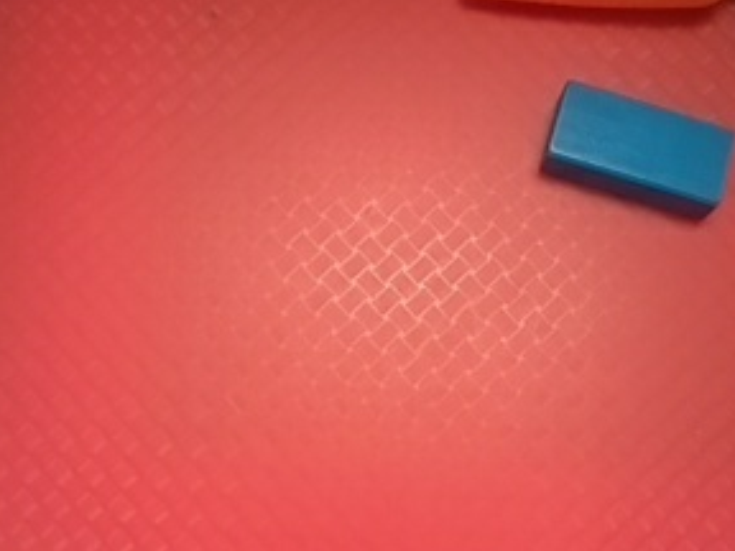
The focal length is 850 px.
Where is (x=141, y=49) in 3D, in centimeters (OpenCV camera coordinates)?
(-8.2, -8.2, 31.5)

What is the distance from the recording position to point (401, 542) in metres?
0.27

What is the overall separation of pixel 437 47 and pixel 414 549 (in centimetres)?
17.8

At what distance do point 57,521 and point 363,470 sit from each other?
10.5 centimetres

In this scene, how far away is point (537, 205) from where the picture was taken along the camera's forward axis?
30.2 centimetres

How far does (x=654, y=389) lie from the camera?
28.6 cm

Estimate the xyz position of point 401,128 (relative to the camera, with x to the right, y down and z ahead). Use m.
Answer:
(0.012, -0.052, 0.309)

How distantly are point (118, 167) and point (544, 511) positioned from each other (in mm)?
190

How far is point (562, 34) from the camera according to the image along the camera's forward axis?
0.32 metres

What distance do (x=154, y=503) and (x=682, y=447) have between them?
0.18 metres

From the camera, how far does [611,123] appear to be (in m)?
0.30

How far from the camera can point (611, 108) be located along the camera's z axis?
30.1 centimetres

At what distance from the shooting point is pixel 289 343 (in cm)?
28.8

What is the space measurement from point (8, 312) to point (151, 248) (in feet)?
0.18

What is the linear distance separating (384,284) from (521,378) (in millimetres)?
57

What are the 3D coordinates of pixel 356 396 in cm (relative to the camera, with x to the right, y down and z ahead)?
(-0.4, 4.0, 28.3)

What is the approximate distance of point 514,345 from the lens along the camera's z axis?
11.37 inches

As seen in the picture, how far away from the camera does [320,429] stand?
281 millimetres
